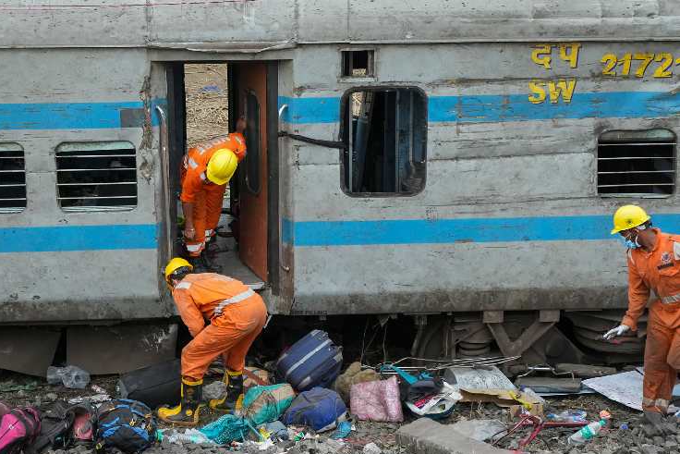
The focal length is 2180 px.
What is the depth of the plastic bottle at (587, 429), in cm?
1760.9
